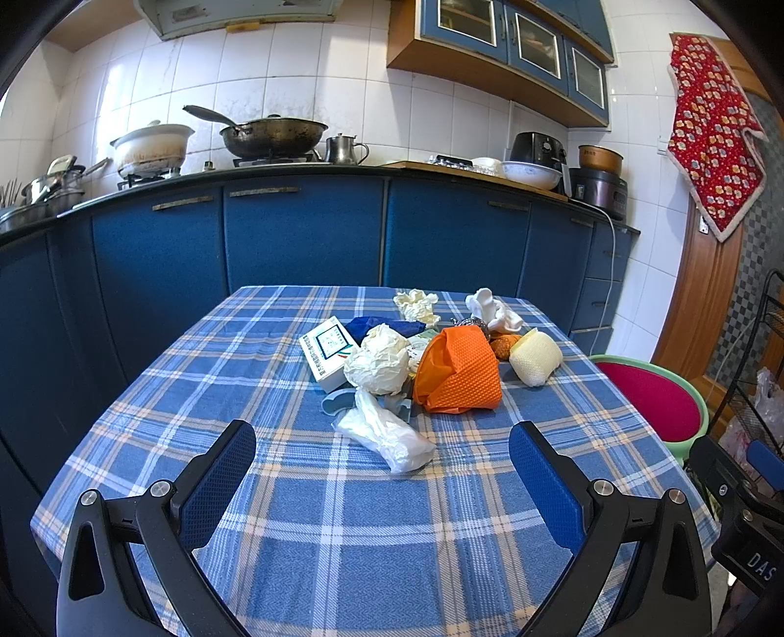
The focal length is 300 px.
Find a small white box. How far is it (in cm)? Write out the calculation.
Location: (328, 343)
Edge pixels: (310, 368), (352, 339)
Span in the image = sqrt((352 - 310)^2 + (368 - 339)^2) = 51 px
Real span ≈ 5.0 cm
Depth = focal length * real span / span in the image = 300 * 5.0 / 51 = 29.4 cm
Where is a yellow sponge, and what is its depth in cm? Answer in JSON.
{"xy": [534, 356], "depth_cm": 29.1}
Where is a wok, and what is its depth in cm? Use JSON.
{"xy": [276, 135], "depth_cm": 65.1}
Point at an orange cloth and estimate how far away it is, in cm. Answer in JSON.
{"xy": [458, 377], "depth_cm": 23.8}
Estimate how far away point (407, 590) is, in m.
0.118
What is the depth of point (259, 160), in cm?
73.5
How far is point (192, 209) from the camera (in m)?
0.534
